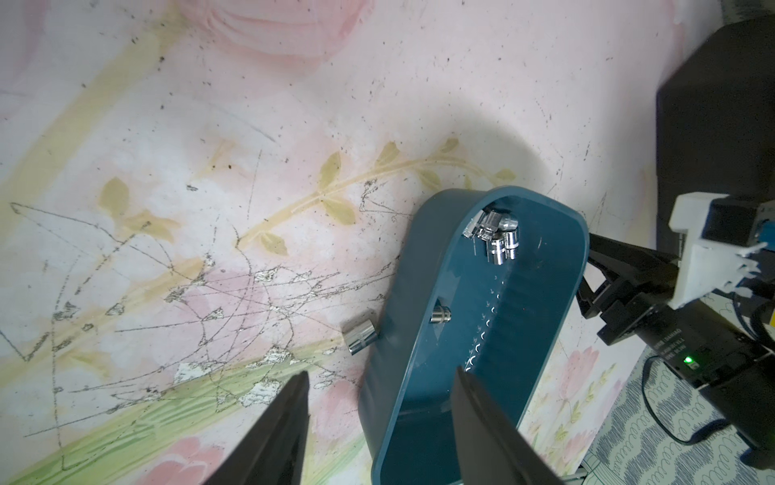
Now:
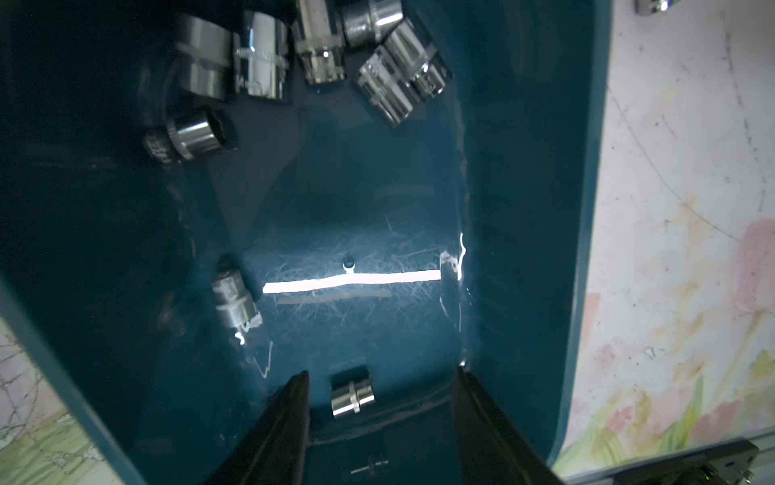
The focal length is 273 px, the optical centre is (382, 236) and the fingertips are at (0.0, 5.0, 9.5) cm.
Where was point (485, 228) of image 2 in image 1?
[503, 320]
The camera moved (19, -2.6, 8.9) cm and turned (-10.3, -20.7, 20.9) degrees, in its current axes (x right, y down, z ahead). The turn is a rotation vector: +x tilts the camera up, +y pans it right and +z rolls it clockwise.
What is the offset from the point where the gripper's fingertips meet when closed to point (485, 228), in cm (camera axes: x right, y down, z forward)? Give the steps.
Same point in image 1: (503, 320)
Lens distortion: small
Corrected for the turn = (503, 320) rotated by (10.3, 20.7, -20.9) degrees = (665, 204)
Disparity in x = 665 - 485 = 180 px
Pixels from centre = 665 - 382 = 283 px
Depth = (focal length * move right - pixels from centre * move ahead) / disparity = (273 * 19 - 283 * 8.9) / 180 = (5187 - 2518.7) / 180 = 2668.3 / 180 = 14.8 cm
Right of the camera = (x - centre x) * depth / focal length = (485 - 382) * 14.8 / 273 = 5.6 cm
Down from the camera = (y - centre y) * depth / focal length = (228 - 236) * 14.8 / 273 = -0.4 cm
From the fingertips = (right, down, depth) - fingertips = (5.6, -0.4, 14.8) - (0.0, 5.0, 9.5) = (5.6, -5.4, 5.3) cm
Between the fingers? no
